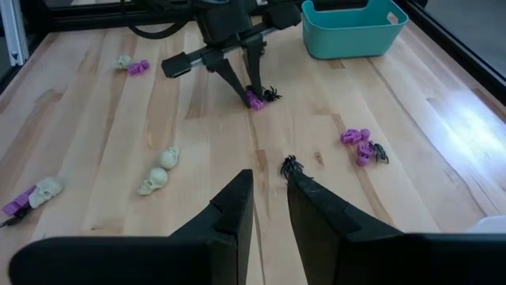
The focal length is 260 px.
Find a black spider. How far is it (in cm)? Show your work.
Position in the image: (291, 165)
Edge pixels: (281, 175), (297, 162)
Apparent size = sqrt((297 - 281)**2 + (175 - 162)**2) = 21 px
Physical size ~ 2.4 cm
Depth = focal length * physical size / apparent size = 260 * 2.4 / 21 = 29.7 cm
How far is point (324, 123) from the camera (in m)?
0.336
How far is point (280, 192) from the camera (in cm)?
27.4
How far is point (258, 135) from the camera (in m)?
0.325
